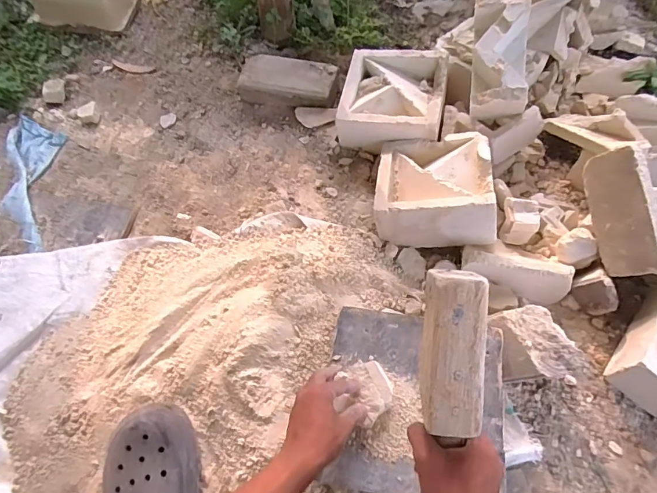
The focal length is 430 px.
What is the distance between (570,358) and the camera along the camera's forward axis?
593 mm

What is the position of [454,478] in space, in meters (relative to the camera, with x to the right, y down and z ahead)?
(0.114, 0.207, 0.383)

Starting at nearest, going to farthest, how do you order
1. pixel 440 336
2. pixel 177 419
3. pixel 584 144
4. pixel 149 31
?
pixel 440 336, pixel 177 419, pixel 584 144, pixel 149 31

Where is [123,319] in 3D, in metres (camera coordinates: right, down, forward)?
(-0.321, 0.115, 0.684)

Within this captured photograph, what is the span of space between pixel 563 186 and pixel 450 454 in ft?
2.166

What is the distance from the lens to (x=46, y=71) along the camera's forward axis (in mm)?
1055

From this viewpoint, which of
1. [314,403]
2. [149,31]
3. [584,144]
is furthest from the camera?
[149,31]

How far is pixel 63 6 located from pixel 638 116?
1363 millimetres

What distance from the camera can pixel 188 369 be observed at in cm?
61.6

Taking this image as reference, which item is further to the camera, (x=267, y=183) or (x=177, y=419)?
(x=267, y=183)

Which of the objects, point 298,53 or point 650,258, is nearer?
point 650,258

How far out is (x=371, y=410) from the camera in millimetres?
564

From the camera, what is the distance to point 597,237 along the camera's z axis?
70.4 centimetres

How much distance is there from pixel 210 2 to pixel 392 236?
883 mm

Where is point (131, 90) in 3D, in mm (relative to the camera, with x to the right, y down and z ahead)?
(-469, -373, 1041)

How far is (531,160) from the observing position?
88.1cm

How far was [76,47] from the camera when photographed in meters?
1.109

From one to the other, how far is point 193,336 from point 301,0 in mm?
839

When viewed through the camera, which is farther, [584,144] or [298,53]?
[298,53]

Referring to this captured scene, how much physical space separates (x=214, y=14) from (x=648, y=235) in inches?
43.88

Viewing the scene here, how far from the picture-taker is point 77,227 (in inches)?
32.02

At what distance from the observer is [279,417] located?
60.2 centimetres

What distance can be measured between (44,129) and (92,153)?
128 millimetres
